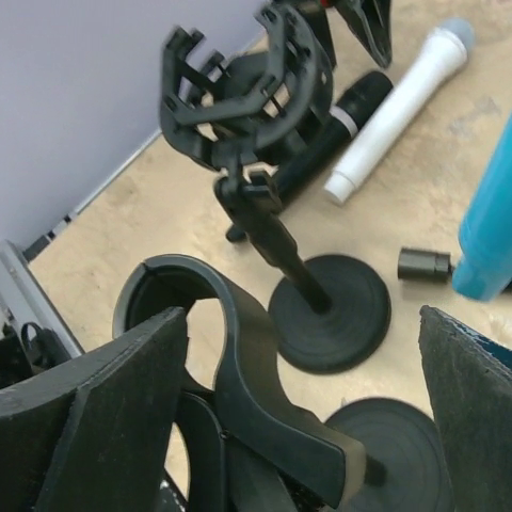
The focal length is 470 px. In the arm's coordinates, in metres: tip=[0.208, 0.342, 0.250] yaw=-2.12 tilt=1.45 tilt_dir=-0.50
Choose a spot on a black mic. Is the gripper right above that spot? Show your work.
Black mic: pixel (353, 109)
Spot straight below the gripper: (413, 480)
Error right in the picture: about -0.006 m
Error up in the picture: about 0.337 m
Picture right, in the arm's axes = (cos(yaw), sin(yaw)) = (cos(-2.12), sin(-2.12)) = (-0.522, -0.853)
Picture up, in the arm's axes = (-sin(yaw), cos(yaw)) = (0.853, -0.522)
Move = error right * picture right + error up * picture up = -0.006 * (-0.522, -0.853) + 0.337 * (0.853, -0.522) = (0.291, -0.171) m
New position = tip + move = (0.208, 0.342) + (0.291, -0.171) = (0.499, 0.171) m
Distance to move = sqrt(0.291^2 + (-0.171)^2) = 0.338 m
Lined up (within 0.02 m)? 0.338 >= 0.02, so no
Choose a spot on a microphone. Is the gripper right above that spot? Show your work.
Microphone: pixel (447, 47)
Spot straight below the gripper: (413, 480)
Error right in the picture: about 0.097 m
Error up in the picture: about 0.385 m
Picture right, in the arm's axes = (cos(yaw), sin(yaw)) = (cos(-2.12), sin(-2.12)) = (-0.522, -0.853)
Picture up, in the arm's axes = (-sin(yaw), cos(yaw)) = (0.853, -0.522)
Move = error right * picture right + error up * picture up = 0.097 * (-0.522, -0.853) + 0.385 * (0.853, -0.522) = (0.278, -0.284) m
New position = tip + move = (0.208, 0.342) + (0.278, -0.284) = (0.486, 0.058) m
Distance to move = sqrt(0.278^2 + (-0.284)^2) = 0.397 m
Lined up (within 0.02 m)? 0.397 >= 0.02, so no
